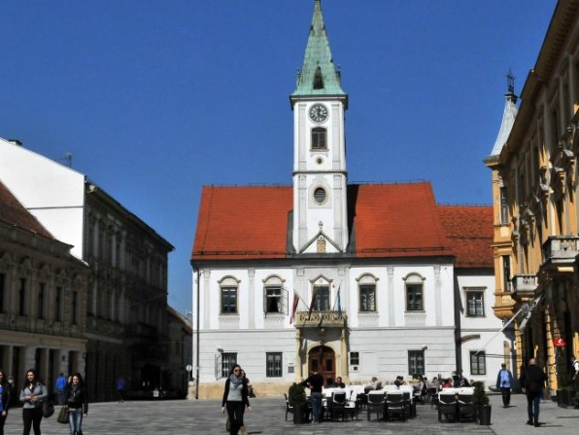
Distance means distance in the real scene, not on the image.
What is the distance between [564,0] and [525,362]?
23.1m

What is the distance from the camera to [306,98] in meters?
64.3

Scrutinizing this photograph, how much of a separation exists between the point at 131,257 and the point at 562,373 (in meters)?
39.5

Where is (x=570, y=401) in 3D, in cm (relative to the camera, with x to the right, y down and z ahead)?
(954, 623, 3282)

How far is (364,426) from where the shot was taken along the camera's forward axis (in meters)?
27.1

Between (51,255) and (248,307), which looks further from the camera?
(248,307)

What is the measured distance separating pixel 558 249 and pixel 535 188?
890 cm

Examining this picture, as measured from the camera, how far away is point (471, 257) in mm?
64454

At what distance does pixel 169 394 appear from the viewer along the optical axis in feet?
234

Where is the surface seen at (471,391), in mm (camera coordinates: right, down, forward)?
(5427, 5180, 28875)

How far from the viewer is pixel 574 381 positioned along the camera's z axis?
32.6 m

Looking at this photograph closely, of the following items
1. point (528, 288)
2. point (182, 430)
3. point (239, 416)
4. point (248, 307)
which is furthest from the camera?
point (248, 307)

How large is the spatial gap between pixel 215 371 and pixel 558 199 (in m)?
30.4

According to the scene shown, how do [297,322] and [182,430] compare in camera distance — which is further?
[297,322]

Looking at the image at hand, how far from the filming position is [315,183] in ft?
209

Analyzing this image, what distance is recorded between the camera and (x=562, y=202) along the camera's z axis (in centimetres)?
3541

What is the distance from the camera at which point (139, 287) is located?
70.9 metres

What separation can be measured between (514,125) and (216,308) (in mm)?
24294

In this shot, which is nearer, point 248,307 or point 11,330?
point 11,330

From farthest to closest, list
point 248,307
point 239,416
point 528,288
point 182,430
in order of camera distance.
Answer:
point 248,307 → point 528,288 → point 182,430 → point 239,416

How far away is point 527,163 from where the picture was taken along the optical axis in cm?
4489

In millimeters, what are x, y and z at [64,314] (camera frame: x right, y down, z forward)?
(-12477, 5390, 54126)

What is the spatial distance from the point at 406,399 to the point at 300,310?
30.9 m
